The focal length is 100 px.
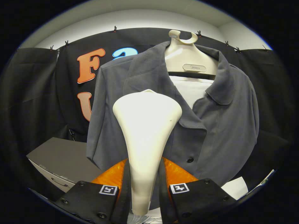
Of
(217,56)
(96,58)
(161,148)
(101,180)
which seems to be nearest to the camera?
(101,180)

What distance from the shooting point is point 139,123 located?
0.123 metres

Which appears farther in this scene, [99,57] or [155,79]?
[99,57]

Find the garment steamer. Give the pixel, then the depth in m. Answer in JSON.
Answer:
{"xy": [146, 131], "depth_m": 0.120}

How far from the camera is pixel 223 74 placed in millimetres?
163

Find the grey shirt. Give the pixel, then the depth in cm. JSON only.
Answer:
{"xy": [211, 125], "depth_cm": 18.9}

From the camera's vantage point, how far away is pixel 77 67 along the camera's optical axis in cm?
62.8

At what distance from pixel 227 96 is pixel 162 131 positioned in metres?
0.184

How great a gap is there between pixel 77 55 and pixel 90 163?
3.194ft

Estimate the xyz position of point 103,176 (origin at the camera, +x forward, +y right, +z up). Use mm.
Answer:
(78, -48, -77)

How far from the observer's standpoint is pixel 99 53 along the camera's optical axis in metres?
0.625

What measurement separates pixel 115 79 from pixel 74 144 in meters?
0.565

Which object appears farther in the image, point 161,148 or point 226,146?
point 226,146

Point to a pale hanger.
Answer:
[187,59]

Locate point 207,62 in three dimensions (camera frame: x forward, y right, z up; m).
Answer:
(0.188, 0.142, 0.136)

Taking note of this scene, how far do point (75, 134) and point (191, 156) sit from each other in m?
1.079

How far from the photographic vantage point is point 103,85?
0.178 m

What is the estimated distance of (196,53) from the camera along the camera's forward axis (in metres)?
0.189

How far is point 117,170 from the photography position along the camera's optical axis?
95mm

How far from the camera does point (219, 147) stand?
0.185 m
